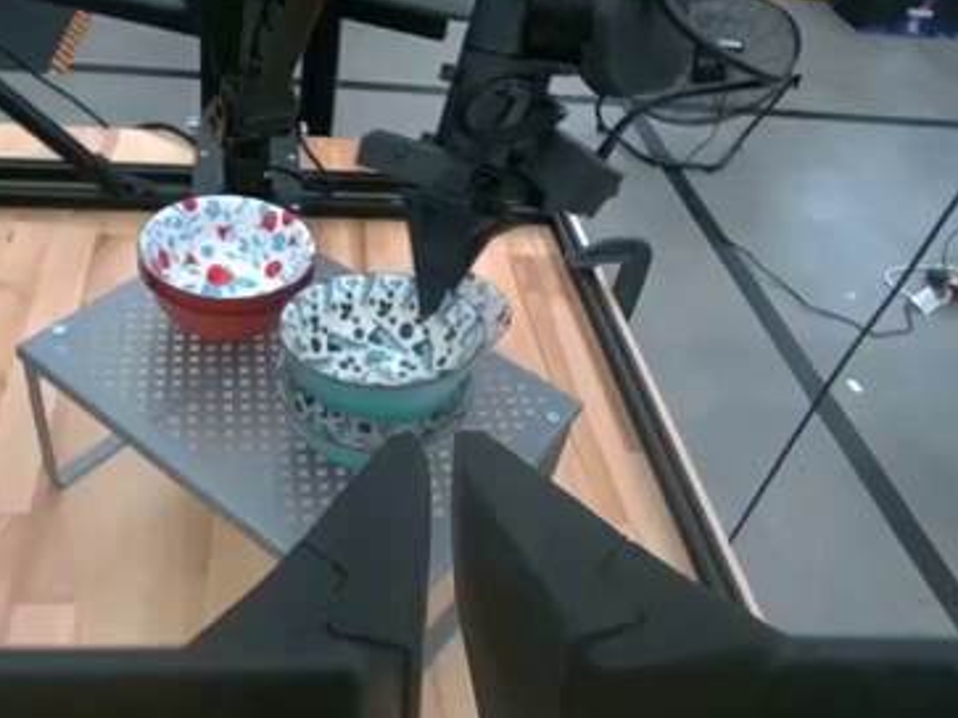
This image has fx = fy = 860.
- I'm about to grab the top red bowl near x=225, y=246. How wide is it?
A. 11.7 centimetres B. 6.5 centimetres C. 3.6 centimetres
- A
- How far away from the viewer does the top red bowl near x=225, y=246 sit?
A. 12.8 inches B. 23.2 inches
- B
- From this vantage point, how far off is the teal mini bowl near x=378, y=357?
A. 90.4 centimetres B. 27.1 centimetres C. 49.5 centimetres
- C
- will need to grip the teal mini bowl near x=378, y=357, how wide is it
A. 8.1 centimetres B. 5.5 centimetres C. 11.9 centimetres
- C
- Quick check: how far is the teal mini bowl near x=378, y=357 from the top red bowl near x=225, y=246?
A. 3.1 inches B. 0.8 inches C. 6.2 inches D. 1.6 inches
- C
